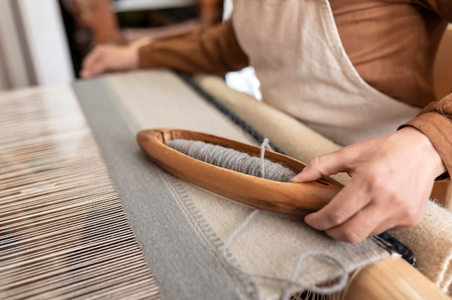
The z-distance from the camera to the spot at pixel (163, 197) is 60.5 cm.
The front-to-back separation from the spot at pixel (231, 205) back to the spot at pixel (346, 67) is 11.6 cm.
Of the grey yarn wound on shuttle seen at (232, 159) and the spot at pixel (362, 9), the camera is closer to the grey yarn wound on shuttle seen at (232, 159).
